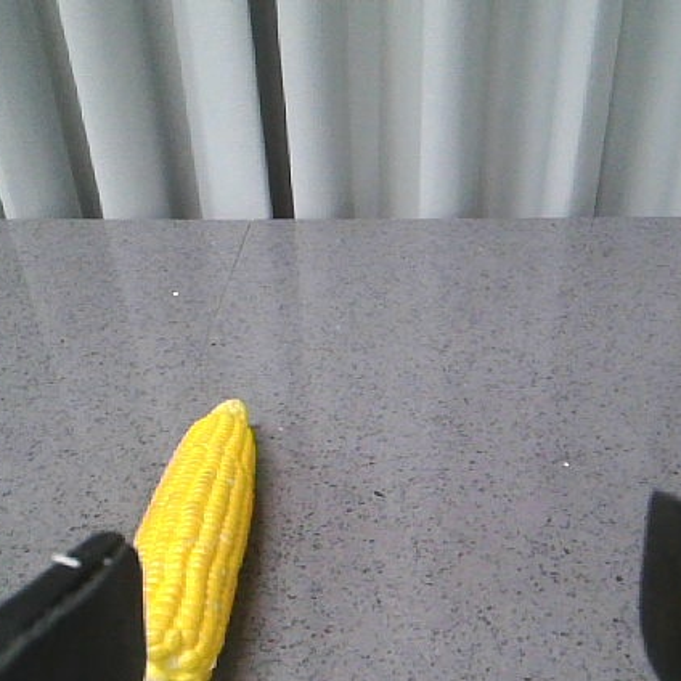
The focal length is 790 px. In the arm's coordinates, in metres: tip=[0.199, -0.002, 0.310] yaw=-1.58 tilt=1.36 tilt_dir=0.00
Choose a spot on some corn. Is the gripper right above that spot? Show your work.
Corn: pixel (191, 534)
Going straight down, the gripper lands: below the image
Error right in the image ≈ -0.091 m
Error up in the image ≈ 0.162 m
Image right, in the arm's axes = (cos(yaw), sin(yaw)) = (cos(-1.58), sin(-1.58)) = (-0.009, -1.000)
Image up, in the arm's axes = (-sin(yaw), cos(yaw)) = (1.000, -0.009)
Move = error right × image right + error up × image up = -0.091 × (-0.009, -1.000) + 0.162 × (1.000, -0.009) = (0.163, 0.090) m
Goal = tip + move = (0.199, -0.002) + (0.163, 0.090) = (0.362, 0.088) m
Length of the move = √(0.163² + 0.090²) = 0.186 m
Lined up (within 0.02 m)? 0.186 ≥ 0.02, so no
